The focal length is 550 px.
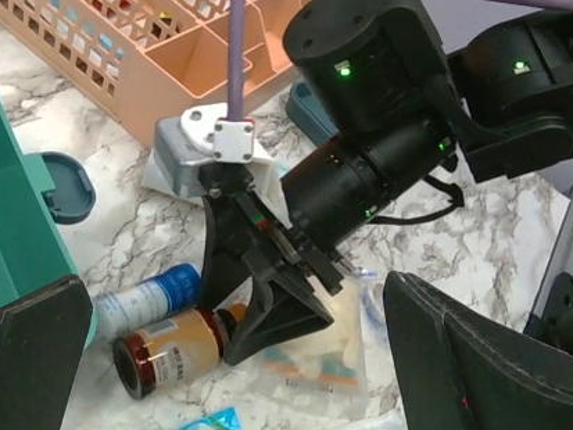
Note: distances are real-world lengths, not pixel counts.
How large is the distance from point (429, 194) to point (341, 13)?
391 millimetres

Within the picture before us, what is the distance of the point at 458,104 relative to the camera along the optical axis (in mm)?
290

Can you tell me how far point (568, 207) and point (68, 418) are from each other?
0.673 meters

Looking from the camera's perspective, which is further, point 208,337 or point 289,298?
point 208,337

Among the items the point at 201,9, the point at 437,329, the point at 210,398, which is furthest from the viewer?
the point at 201,9

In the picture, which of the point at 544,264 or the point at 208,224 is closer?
the point at 208,224

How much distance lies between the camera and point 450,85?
0.948 feet

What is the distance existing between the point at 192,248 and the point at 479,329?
0.373m

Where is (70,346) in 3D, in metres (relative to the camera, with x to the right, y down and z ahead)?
(-0.053, 0.032, 0.131)

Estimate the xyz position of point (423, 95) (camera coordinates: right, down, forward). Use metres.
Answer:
(0.073, -0.064, 0.294)

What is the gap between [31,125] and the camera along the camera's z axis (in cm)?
46.1

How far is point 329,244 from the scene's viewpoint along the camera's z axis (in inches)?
13.30

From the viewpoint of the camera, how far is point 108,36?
450 millimetres

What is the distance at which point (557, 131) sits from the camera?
284 mm

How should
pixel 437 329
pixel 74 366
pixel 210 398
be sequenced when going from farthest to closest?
pixel 210 398 → pixel 74 366 → pixel 437 329

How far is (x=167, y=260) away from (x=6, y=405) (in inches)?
13.58

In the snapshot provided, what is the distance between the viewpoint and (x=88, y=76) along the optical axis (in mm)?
490

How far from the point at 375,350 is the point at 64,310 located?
382 millimetres

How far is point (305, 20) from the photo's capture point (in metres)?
0.291

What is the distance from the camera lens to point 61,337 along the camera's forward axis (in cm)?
12.6

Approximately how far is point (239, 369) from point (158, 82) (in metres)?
0.240

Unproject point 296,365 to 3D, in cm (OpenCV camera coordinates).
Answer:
(0.7, 11.6, 41.9)

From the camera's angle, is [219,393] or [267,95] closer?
[219,393]
